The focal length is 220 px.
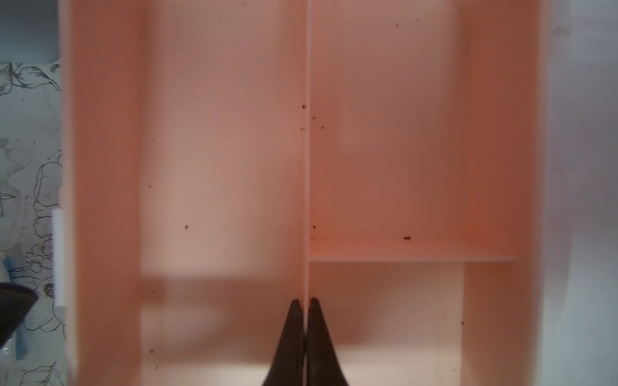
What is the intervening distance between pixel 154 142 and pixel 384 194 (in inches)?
4.02

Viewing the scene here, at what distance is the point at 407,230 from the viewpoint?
97 mm

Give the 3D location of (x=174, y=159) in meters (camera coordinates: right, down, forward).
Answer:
(-0.056, -0.012, 0.094)

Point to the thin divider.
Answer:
(307, 151)

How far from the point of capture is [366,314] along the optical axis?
9.7 centimetres

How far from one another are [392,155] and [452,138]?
0.091 feet

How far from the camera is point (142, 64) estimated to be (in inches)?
3.65

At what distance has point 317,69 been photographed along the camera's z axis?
95mm

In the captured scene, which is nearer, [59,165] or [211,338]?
[211,338]

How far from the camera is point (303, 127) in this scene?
9.6 cm

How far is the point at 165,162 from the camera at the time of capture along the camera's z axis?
9.4 cm

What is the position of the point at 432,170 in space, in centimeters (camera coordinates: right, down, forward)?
(5.8, -0.8, 9.7)

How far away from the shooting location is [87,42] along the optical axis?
0.073 m

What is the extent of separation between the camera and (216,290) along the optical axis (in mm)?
96

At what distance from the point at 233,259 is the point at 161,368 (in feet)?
0.179

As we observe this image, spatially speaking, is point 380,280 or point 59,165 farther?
point 59,165

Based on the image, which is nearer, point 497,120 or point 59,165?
point 497,120

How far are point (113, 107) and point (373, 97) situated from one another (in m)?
0.105
